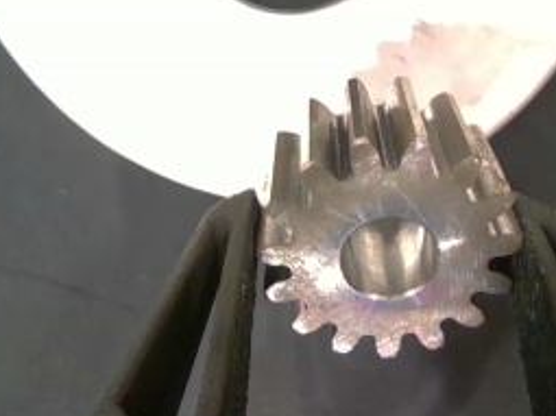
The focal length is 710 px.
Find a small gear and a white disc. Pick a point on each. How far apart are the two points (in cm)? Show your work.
Small gear: at (384, 251), depth ≈ 11.7 cm
White disc: at (59, 44), depth ≈ 15.4 cm
Gap across the image ≈ 8.1 cm
Depth gap = 15.4 − 11.7 = 3.7 cm
Distance = √(gap across the image² + depth gap²) = √(8.1² + 3.7²) = 8.9 cm
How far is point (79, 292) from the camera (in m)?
0.18
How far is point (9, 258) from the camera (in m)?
0.18
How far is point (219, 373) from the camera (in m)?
0.08
